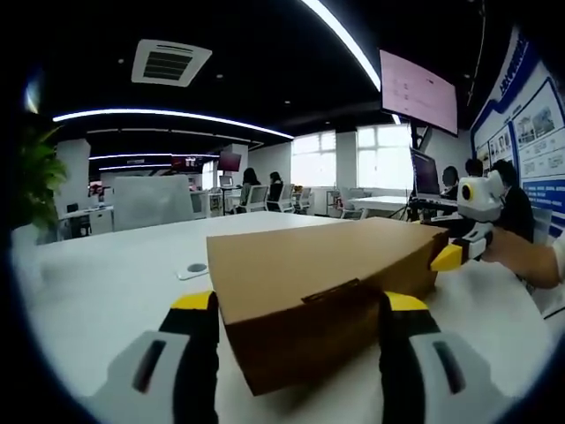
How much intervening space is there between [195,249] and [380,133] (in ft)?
16.941

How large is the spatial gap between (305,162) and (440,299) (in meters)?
5.826

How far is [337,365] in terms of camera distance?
0.119 metres

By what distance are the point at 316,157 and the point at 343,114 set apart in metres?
1.818

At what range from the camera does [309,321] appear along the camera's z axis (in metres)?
0.088

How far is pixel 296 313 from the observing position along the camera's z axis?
0.083 metres

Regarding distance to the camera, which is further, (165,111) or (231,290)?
(165,111)

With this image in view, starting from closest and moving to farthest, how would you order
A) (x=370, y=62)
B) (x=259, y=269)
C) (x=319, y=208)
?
(x=259, y=269) < (x=370, y=62) < (x=319, y=208)

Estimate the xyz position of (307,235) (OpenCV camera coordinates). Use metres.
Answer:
(0.015, 0.025, 0.219)

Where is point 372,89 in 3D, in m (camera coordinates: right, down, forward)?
(1.521, -2.435, 2.807)

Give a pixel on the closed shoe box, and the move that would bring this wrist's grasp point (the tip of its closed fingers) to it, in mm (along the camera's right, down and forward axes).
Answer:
[318, 283], offset (16, -10, -22)

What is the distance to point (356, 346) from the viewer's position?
12.5 cm

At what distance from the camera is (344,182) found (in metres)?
5.132

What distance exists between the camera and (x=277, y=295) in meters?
0.091

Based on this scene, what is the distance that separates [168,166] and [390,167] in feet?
21.075

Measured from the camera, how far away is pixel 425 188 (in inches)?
29.72

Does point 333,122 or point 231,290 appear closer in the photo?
point 231,290

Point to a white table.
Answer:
(106, 292)

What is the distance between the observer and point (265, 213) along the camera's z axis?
108.4 cm
